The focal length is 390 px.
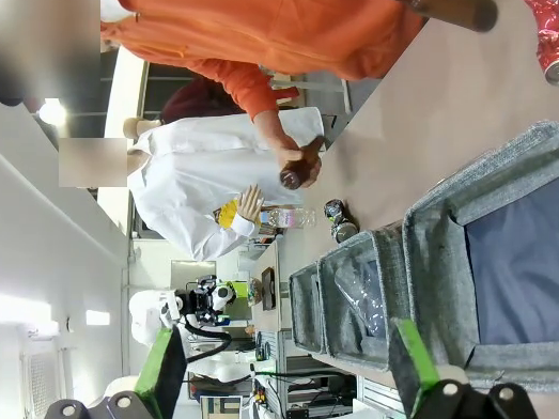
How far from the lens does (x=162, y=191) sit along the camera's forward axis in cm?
127.7

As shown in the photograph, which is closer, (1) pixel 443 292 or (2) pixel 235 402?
(1) pixel 443 292

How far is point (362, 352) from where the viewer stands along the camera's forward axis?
2.477ft

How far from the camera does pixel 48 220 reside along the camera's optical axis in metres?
3.061

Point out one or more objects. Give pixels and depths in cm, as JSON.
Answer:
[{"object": "Can basket", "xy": [436, 234], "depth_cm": 49.5}]

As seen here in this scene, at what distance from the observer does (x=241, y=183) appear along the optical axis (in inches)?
51.81

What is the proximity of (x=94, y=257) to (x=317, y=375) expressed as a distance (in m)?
3.115

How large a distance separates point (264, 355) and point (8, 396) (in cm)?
187.6

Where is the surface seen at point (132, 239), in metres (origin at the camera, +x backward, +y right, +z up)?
(-5.398, -2.180, -0.433)

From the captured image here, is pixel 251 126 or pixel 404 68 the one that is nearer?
pixel 404 68

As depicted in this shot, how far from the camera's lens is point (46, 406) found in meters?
2.371

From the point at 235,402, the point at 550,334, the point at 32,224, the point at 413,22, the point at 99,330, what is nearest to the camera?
the point at 550,334

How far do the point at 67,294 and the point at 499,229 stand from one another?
3.787 m

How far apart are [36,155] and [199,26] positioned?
296.9 cm

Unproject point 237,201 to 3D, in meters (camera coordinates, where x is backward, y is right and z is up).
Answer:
(-1.388, -0.151, 0.030)

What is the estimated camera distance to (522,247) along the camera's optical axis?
0.368 metres

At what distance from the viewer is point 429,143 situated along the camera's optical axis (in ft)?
1.896

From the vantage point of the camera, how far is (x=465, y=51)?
469 mm
